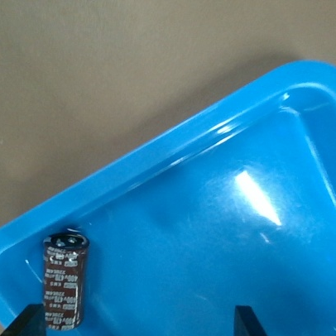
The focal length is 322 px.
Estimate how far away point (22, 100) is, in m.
0.204
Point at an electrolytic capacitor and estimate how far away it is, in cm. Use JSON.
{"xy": [64, 281], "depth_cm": 20.5}
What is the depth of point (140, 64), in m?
0.199
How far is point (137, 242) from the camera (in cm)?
22.7
